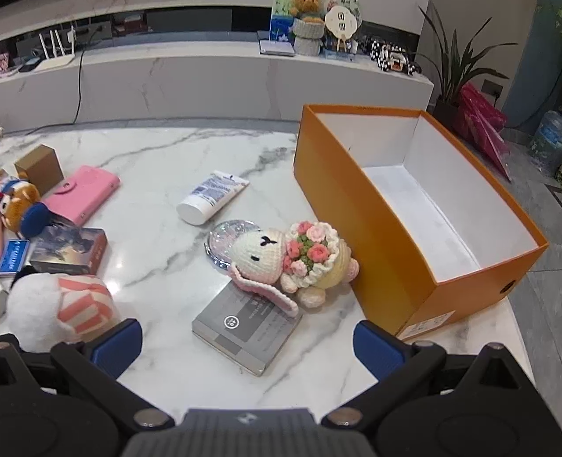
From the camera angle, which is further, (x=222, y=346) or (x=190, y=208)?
(x=190, y=208)

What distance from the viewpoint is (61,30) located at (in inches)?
42.88

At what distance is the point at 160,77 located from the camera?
47.72 inches

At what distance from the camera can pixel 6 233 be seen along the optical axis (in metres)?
0.335

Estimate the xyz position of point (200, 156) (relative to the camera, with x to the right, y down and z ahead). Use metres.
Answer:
(-0.123, -0.113, 0.495)

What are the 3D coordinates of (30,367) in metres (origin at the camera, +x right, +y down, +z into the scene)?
(-0.068, 0.038, 0.066)

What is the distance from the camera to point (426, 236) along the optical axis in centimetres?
42.7

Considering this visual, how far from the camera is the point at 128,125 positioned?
1.296m

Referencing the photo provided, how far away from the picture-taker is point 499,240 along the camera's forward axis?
0.356 meters

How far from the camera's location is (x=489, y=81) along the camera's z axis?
1.512m

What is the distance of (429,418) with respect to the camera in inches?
2.07

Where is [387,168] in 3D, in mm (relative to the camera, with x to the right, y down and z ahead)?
(179, -100, 528)

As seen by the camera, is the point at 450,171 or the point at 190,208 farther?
the point at 450,171

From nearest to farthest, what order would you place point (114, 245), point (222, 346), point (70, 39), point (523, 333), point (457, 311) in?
point (222, 346) → point (457, 311) → point (114, 245) → point (523, 333) → point (70, 39)

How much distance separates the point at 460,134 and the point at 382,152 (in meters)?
1.424

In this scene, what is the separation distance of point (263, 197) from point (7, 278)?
35.2 cm

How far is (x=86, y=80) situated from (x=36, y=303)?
1.329m

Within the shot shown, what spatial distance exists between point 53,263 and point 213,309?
0.187 m

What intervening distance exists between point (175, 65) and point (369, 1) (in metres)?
0.933

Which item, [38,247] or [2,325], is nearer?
[2,325]

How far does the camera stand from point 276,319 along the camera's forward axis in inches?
11.74

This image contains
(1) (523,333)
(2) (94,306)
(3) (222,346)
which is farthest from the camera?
(1) (523,333)

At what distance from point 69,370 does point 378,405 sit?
7.4 centimetres
